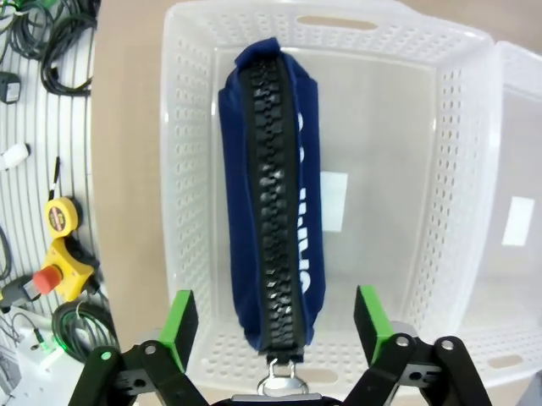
Any idea how far point [231, 57] is from point [85, 96]?
Options: 186 mm | 294 mm
294 mm
Any idea how far point [181, 214] is from point [213, 316]?
Options: 255 mm | 129 mm
129 mm
Any idea how far point [53, 220] is from point [345, 16]?
Options: 985 mm | 465 mm
465 mm
Camera-wise, point [345, 16] or point [85, 96], which is closer?
Options: point [345, 16] | point [85, 96]
point [345, 16]
checking depth order, point [53, 220] or point [181, 214] nearer the camera?
Options: point [181, 214] | point [53, 220]
point [181, 214]
What distance is point [231, 57] from the camera at?
Options: 136 mm | 229 mm
229 mm
